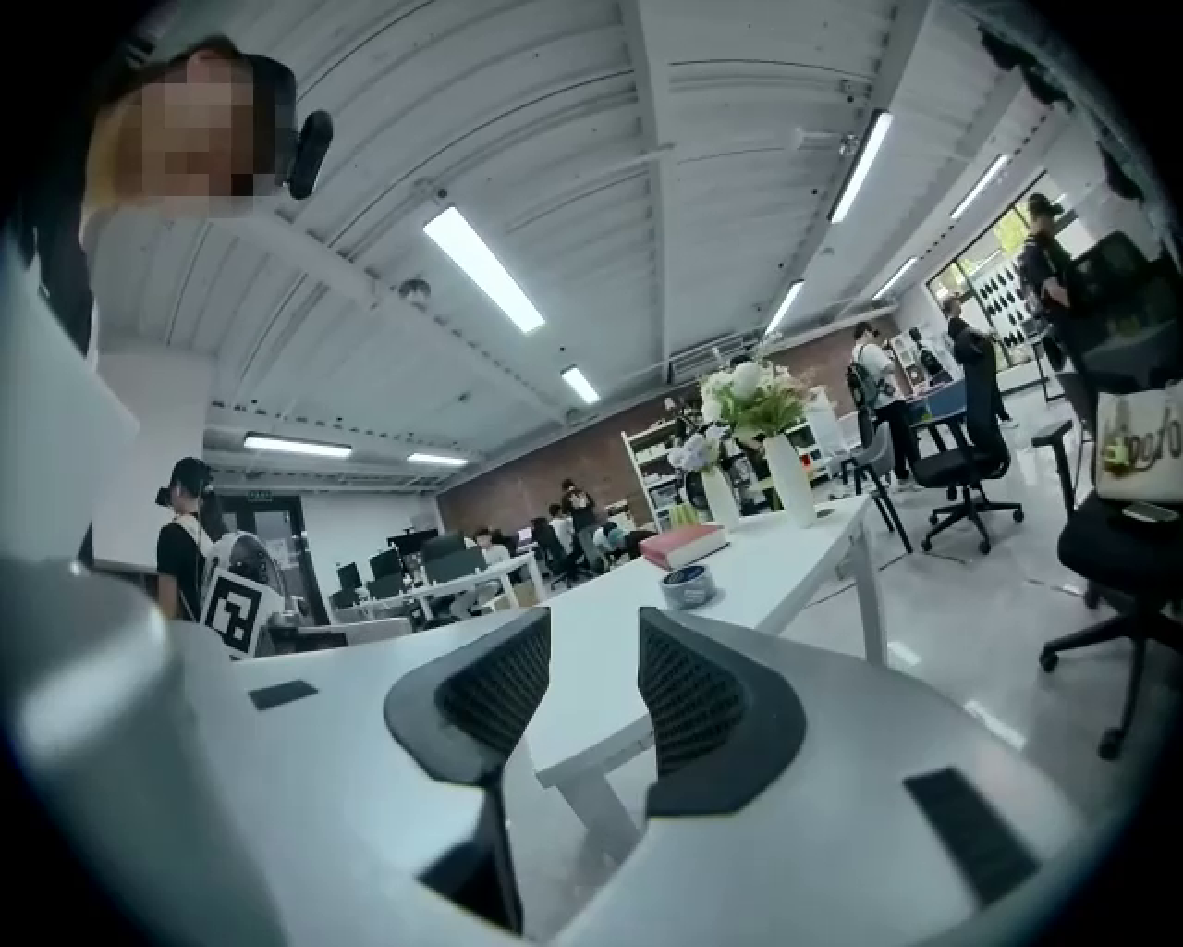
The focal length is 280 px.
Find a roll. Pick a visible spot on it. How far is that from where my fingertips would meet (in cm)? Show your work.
Where the fingertips would meet: pixel (575, 604), depth ≈ 10.7 cm
Roll: pixel (686, 585), depth ≈ 41.3 cm
Ahead = object depth - fingertip depth = 41.3 - 10.7 = 30.6 cm
Right of the fingertips ≈ 15.5 cm
Down from the fingertips ≈ 12.5 cm
Straight-line distance = √(ahead² + right² + down²) = √(30.6² + 15.5² + 12.5²) = 36.5 cm
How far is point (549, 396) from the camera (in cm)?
431.2
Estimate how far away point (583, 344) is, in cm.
325.9
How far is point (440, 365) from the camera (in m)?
2.612
